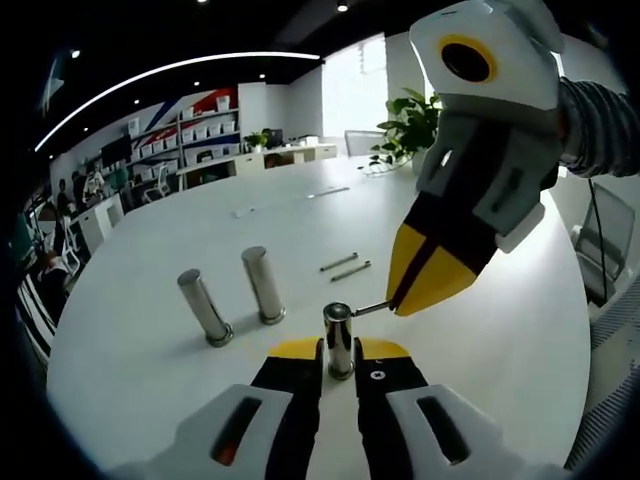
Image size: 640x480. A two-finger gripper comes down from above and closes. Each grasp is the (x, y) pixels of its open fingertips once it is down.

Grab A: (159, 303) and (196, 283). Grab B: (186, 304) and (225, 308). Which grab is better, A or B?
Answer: B

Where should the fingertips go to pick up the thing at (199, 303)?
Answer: [[181, 319], [226, 295]]

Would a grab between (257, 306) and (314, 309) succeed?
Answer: No

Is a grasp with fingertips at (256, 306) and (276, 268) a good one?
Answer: Yes

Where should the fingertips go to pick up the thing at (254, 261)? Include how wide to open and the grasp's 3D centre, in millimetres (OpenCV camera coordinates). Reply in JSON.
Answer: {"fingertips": [[241, 284], [287, 287]], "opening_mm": 41, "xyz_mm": [-56, 32, 158]}

